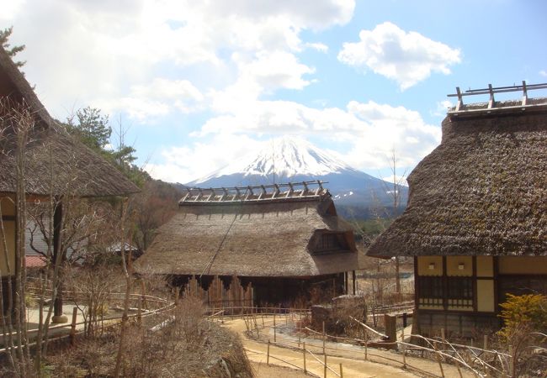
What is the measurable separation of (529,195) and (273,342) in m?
7.84

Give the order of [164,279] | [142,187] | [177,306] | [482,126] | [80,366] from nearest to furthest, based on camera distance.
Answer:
1. [80,366]
2. [177,306]
3. [482,126]
4. [164,279]
5. [142,187]

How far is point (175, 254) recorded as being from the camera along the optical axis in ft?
89.4

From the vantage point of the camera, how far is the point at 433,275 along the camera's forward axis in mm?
15234

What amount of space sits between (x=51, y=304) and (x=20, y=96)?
21.3ft

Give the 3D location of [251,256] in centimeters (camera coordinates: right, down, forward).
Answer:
(-100, 303, 2564)

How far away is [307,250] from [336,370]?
12537 mm

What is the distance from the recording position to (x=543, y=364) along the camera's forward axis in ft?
32.2

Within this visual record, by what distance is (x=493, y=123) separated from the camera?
671 inches

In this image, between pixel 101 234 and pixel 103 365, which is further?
pixel 101 234

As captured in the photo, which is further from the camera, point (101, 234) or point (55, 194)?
point (101, 234)

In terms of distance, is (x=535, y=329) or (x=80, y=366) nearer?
(x=80, y=366)

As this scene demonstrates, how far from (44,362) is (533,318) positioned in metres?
9.64

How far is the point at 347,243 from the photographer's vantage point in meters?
28.8

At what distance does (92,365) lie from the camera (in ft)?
28.2

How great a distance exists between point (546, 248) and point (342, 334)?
6.38 metres

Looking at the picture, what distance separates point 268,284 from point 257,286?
21.1 inches

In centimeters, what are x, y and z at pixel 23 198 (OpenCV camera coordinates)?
(-308, 12, 706)

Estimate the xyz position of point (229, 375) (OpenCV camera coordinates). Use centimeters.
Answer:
(-75, 319, 980)

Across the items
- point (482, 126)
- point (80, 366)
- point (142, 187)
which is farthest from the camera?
point (142, 187)

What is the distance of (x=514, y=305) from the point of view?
41.1ft

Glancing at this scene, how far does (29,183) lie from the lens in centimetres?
1005

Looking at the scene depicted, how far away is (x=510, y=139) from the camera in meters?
16.3
